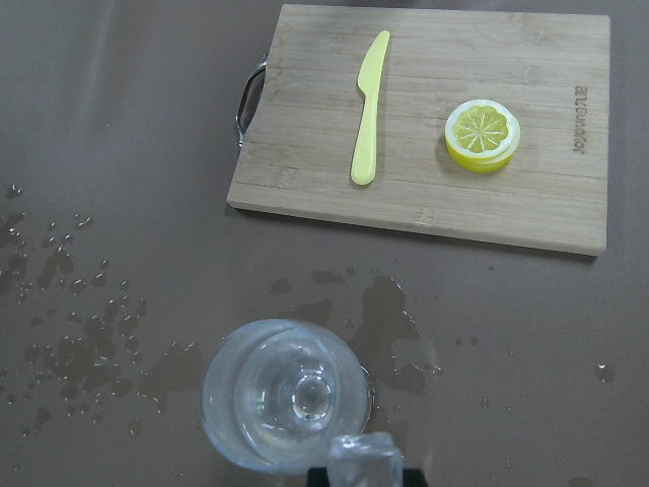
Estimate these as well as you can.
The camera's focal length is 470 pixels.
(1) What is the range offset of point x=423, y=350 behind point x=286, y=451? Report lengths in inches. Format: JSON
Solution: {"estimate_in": 6.9}
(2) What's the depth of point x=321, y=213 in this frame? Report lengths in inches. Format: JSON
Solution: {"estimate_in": 16.7}
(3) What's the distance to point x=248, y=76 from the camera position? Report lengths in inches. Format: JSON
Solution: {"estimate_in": 19.7}
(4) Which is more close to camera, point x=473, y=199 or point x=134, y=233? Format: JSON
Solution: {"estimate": "point x=473, y=199"}
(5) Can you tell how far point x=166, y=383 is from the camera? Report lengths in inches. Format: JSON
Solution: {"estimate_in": 16.2}
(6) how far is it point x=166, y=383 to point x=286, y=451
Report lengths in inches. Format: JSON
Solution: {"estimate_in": 9.3}
